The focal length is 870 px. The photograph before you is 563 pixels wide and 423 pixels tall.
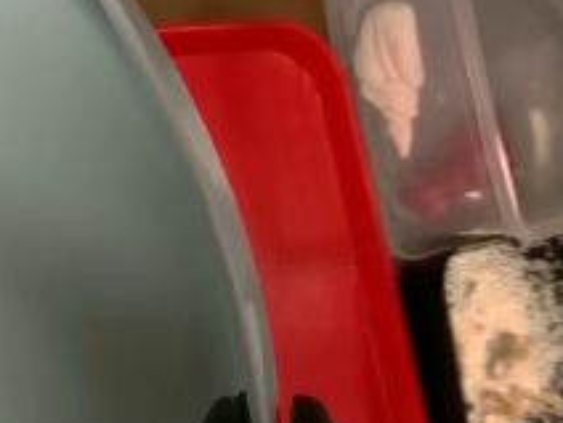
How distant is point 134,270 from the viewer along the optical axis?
0.333 feet

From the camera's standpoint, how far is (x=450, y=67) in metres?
0.449

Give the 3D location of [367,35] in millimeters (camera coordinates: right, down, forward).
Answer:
(50, -102, 492)

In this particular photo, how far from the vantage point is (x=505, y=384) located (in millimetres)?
572

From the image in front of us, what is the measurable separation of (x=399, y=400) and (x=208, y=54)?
0.221 m

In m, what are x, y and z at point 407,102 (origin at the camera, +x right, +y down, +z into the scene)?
(0.073, -0.063, 0.496)

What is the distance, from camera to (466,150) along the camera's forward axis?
1.479 ft

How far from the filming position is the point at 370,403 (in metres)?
0.494

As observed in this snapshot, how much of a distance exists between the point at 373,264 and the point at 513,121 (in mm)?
192

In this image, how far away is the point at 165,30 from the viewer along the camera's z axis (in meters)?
0.414

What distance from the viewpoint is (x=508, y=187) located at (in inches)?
17.03

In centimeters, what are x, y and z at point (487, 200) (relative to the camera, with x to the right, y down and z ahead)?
(10.5, -0.6, 44.3)

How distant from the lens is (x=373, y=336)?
19.67 inches

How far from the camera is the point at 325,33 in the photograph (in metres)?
0.506
